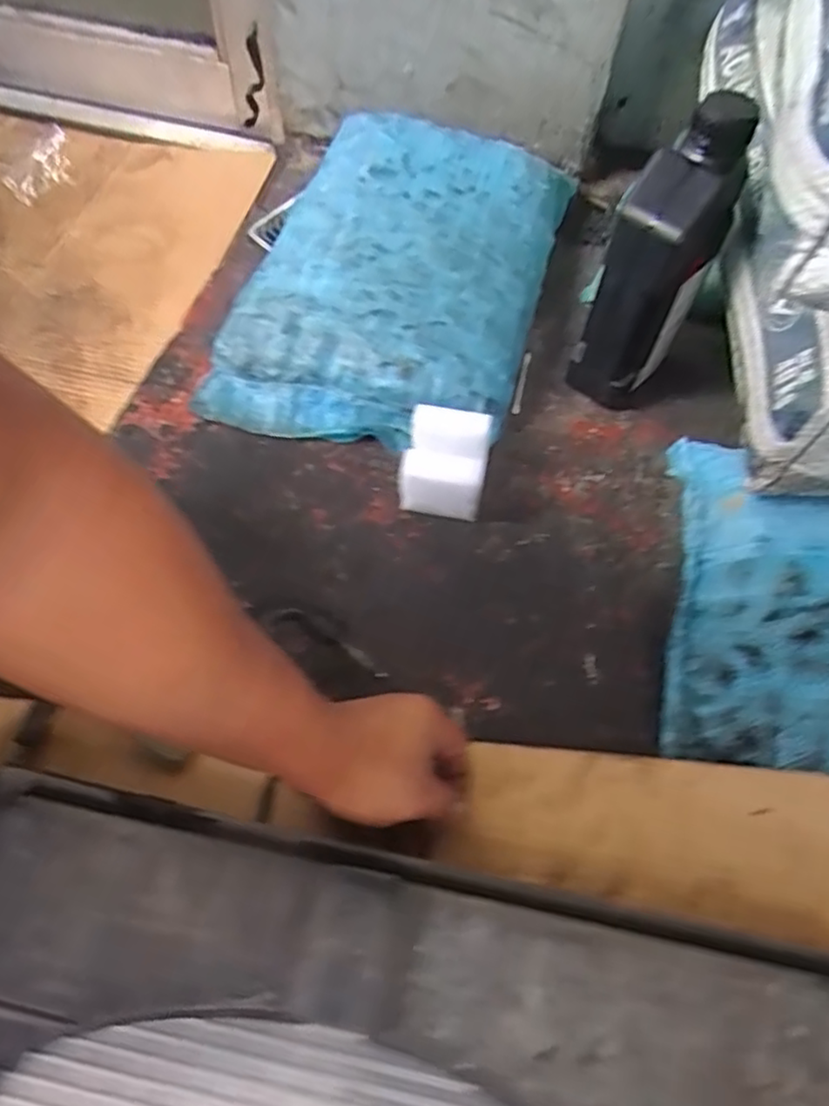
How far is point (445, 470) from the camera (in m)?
0.534
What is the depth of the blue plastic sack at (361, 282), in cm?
67.0
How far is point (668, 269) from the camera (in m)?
0.525
